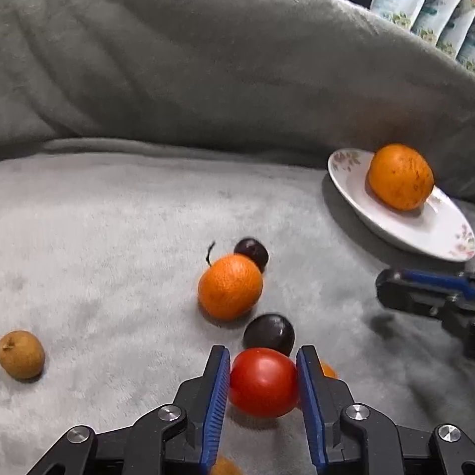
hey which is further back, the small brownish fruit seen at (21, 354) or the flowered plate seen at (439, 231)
the flowered plate
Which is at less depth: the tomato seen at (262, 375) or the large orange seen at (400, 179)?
the tomato
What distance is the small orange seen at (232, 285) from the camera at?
6.2 in
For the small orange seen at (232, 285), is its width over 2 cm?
yes
